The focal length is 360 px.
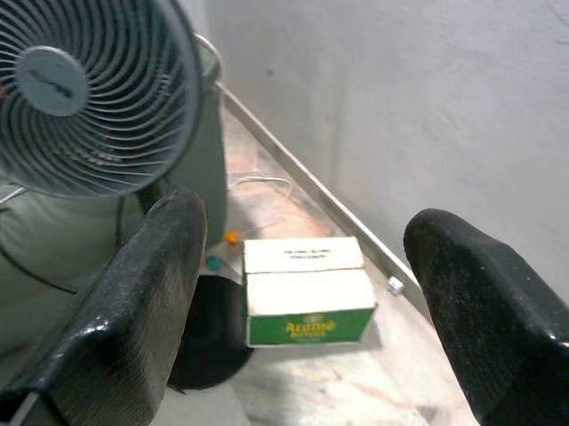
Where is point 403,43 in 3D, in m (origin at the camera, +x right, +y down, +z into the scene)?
(0.230, -0.327, 0.697)

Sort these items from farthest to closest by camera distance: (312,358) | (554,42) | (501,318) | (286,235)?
(286,235), (312,358), (554,42), (501,318)

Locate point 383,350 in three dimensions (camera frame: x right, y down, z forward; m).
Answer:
(0.242, 0.341, 0.879)

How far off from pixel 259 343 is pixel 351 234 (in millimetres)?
426

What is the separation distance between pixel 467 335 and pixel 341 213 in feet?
3.392

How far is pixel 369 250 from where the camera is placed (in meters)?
1.024

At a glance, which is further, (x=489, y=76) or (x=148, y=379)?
(x=489, y=76)

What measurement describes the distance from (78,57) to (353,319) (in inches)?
27.55

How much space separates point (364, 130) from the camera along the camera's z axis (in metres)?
0.885

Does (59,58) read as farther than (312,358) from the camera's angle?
No

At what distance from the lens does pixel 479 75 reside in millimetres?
590

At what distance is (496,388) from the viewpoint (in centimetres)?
6.4

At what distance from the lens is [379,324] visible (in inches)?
36.35

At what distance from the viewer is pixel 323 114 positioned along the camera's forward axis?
100.8cm

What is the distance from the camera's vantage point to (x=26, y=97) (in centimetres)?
32.8

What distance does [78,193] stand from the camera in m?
0.387

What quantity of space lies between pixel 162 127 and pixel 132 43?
0.079 m

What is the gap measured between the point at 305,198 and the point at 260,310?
559 mm

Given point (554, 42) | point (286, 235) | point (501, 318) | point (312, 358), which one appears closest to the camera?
point (501, 318)

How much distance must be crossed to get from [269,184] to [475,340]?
124.0cm

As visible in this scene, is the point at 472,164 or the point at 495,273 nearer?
the point at 495,273

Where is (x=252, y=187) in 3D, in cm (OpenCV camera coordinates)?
(-11.3, -8.2, 128.9)

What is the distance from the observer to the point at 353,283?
2.661ft
